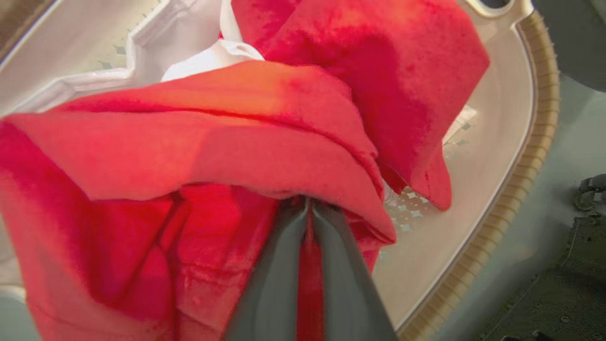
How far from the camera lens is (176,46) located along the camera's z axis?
0.559 feet

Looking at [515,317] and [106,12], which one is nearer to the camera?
[106,12]

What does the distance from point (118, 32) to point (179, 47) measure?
0.04 metres

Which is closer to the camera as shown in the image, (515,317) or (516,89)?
(516,89)

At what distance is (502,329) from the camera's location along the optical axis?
244mm

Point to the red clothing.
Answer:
(237, 142)

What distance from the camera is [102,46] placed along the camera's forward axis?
0.14m

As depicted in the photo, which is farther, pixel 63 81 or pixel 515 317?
pixel 515 317

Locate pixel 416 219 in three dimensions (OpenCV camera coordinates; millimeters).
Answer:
(70, 24, 143)

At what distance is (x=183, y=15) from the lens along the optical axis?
0.531 feet

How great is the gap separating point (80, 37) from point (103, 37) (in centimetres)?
1.3

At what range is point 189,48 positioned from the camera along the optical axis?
0.17 metres

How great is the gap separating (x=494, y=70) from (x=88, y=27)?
255 millimetres

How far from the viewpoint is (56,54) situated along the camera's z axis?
4.91 inches

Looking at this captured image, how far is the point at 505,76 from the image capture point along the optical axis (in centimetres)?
13.7

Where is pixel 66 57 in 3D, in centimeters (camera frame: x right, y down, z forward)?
(-14.3, -7.6, 13.0)

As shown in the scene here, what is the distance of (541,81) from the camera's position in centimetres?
11.9
